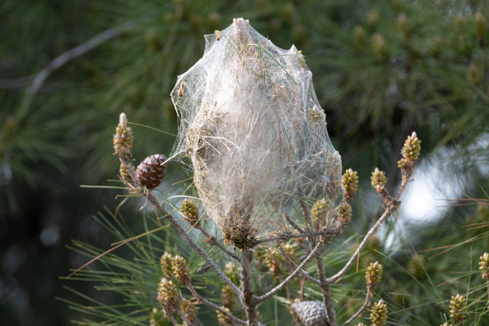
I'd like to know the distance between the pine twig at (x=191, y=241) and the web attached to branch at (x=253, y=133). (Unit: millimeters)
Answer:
131
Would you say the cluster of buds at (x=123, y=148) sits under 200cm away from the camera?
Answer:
yes
